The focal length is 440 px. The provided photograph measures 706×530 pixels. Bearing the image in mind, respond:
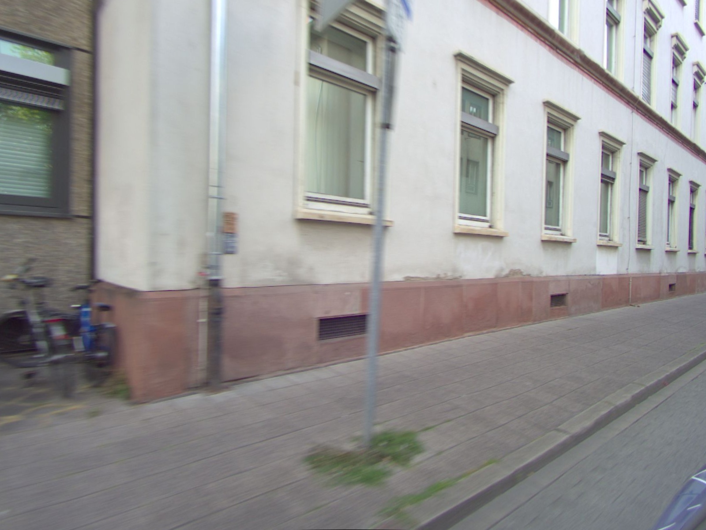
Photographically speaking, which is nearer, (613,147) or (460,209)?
(460,209)

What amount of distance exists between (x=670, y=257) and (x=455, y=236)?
12201 millimetres

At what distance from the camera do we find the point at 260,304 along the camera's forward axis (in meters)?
4.65

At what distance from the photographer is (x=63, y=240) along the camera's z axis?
5171mm

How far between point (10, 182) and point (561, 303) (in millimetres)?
9750

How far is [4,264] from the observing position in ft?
15.8

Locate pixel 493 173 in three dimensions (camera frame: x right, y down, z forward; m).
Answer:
(2.54, -1.59, 7.89)

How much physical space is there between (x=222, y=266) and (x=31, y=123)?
9.89 feet

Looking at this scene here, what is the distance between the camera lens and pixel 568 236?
944cm

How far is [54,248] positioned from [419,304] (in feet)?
15.3

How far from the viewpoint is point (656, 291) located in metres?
13.7

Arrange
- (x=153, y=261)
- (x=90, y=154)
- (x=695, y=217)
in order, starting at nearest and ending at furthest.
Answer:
1. (x=153, y=261)
2. (x=90, y=154)
3. (x=695, y=217)

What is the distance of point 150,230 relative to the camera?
3957mm

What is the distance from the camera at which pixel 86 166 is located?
531 centimetres

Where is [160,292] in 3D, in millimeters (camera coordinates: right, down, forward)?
(-1742, 240, 3984)

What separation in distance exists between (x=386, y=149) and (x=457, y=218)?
4.06m

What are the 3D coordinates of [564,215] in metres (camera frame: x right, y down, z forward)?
(4.79, -1.08, 9.89)

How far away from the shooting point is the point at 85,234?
17.5ft

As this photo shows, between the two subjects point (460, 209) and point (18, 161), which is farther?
point (460, 209)

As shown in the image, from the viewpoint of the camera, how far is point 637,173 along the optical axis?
41.2ft

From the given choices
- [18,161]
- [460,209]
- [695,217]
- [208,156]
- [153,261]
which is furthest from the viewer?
[695,217]

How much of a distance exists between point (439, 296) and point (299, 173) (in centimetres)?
270

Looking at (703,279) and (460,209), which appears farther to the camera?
(703,279)
